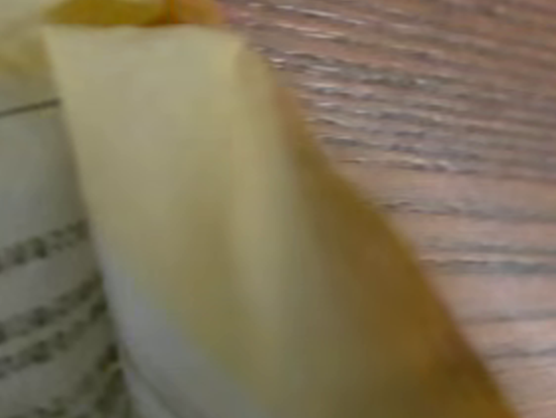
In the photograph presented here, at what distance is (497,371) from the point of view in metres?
0.125

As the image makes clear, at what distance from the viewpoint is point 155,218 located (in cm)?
7.5

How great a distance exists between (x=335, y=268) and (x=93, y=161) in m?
0.037

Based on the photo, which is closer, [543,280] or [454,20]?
[454,20]

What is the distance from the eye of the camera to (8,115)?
0.225 ft

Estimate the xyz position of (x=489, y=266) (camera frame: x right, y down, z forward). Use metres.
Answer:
(0.037, 0.010, 0.112)

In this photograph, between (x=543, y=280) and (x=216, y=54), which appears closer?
(x=216, y=54)

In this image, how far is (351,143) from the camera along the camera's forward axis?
0.089 metres

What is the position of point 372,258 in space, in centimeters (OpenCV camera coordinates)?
(1.4, 0.8, 9.7)

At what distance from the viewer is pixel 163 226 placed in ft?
0.249

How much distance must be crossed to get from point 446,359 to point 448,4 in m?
0.059

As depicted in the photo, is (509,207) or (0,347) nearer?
(0,347)

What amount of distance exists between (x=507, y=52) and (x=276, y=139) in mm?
40

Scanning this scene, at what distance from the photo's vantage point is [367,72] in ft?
0.284

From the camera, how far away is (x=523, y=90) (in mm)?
100

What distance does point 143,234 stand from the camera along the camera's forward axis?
7.5cm

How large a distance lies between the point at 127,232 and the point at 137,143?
0.010m

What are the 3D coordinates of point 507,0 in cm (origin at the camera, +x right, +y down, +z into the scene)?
(3.3, -2.9, 9.2)

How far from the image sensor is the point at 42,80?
2.74 inches

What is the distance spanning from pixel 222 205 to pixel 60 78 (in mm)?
23
